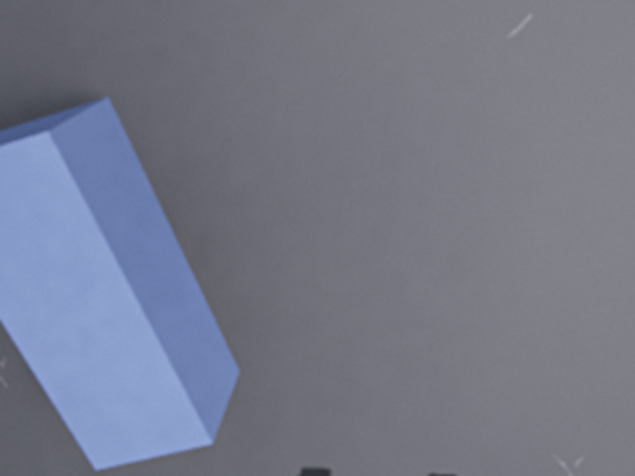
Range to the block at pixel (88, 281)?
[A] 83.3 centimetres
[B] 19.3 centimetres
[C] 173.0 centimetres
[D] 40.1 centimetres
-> [B]
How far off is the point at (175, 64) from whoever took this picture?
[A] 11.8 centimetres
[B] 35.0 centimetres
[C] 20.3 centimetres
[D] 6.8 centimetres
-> [C]
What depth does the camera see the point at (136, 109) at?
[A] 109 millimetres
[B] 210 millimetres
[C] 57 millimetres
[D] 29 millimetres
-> [B]
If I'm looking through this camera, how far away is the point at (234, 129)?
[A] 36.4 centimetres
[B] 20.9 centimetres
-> [B]
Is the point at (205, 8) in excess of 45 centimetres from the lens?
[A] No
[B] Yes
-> [A]
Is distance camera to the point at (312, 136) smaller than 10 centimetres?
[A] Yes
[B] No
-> [B]
